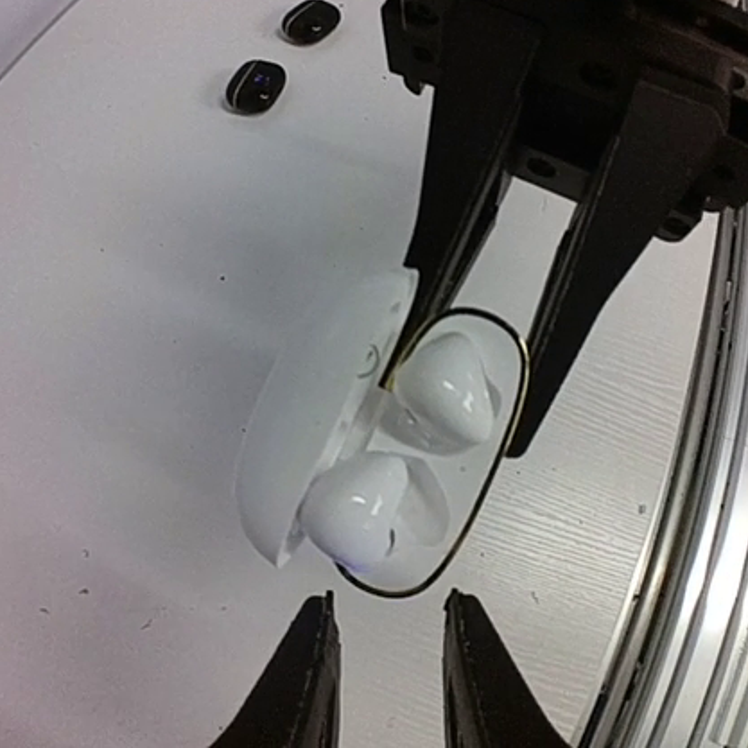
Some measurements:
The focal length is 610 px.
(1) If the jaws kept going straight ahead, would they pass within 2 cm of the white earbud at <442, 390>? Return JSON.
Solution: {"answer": false}
